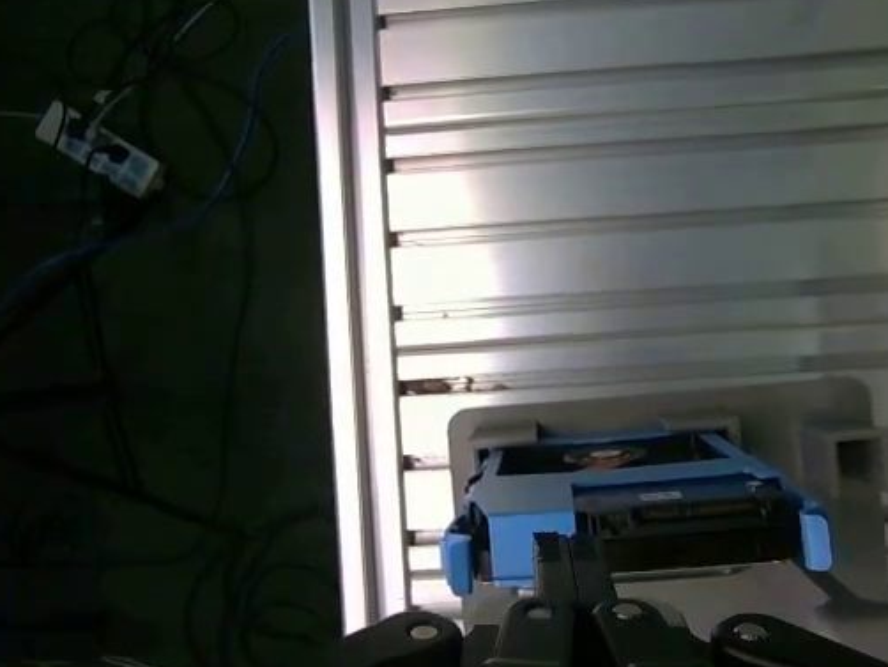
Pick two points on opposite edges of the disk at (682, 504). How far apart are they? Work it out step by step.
Real size ≈ 11.6 cm
Opposite edges: (451, 522), (811, 495)
Size in the image = √((811 - 451)² + (522 - 495)²) = 361 px
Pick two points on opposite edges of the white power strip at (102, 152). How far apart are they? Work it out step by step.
Real size ≈ 24.5 cm
Opposite edges: (43, 116), (161, 188)
Size in the image = √((161 - 43)² + (188 - 116)²) = 138 px
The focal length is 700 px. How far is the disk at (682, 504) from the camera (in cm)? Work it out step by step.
Depth = focal length × real size / size in the image = 700 × 11.6 / 361 = 22.5 cm
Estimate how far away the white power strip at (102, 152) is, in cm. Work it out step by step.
Depth = focal length × real size / size in the image = 700 × 24.5 / 138 = 124.3 cm
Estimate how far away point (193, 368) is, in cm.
121.8
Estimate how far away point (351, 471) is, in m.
0.37
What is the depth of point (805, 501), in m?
0.21
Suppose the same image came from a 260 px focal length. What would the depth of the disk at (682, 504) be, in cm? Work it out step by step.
Depth = focal length × real size / size in the image = 260 × 11.6 / 361 = 8.4 cm
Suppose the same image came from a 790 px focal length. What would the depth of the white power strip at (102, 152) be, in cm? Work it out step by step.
Depth = focal length × real size / size in the image = 790 × 24.5 / 138 = 140.3 cm
